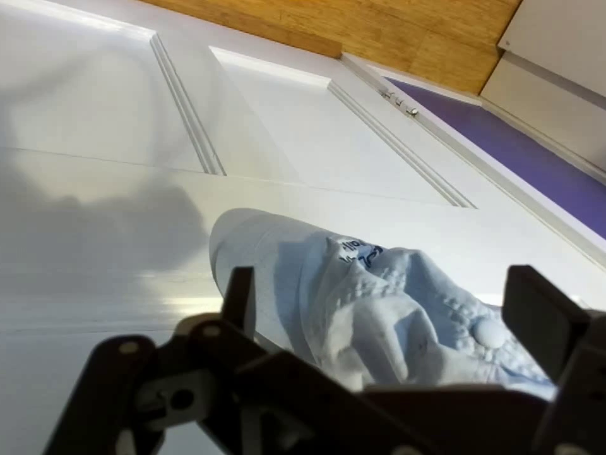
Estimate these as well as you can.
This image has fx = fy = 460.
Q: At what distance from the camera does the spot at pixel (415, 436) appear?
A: ~2.9 inches.
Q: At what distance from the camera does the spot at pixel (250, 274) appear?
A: ~5.9 inches.
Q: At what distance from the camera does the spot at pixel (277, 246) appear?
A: ~12.9 inches.
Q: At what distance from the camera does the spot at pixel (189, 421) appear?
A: ~4.5 inches.
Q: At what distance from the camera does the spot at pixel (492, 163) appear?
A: ~30.9 inches.
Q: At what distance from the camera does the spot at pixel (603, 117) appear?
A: ~43.9 inches.
